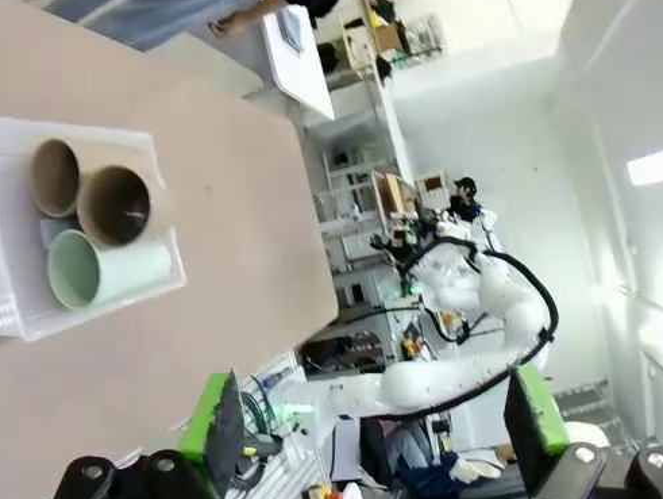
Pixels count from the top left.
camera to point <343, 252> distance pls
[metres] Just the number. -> 3.848
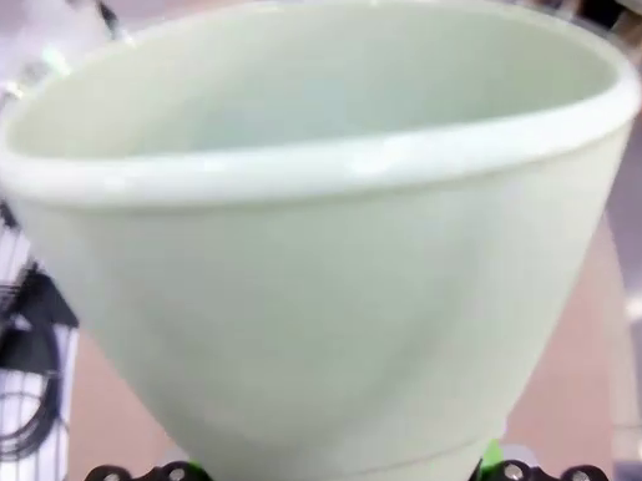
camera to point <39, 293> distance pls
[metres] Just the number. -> 0.510
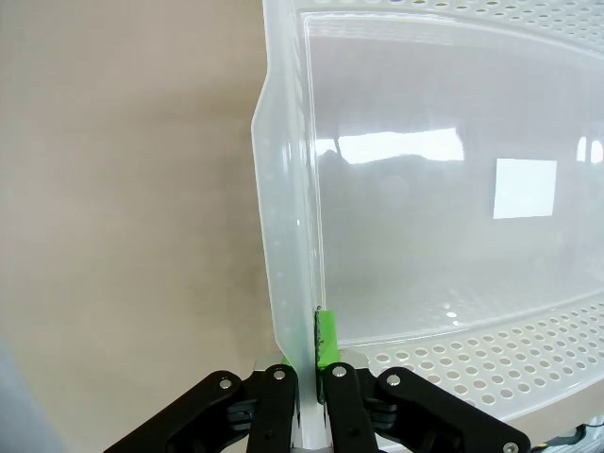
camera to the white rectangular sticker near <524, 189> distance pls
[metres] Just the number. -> 0.173
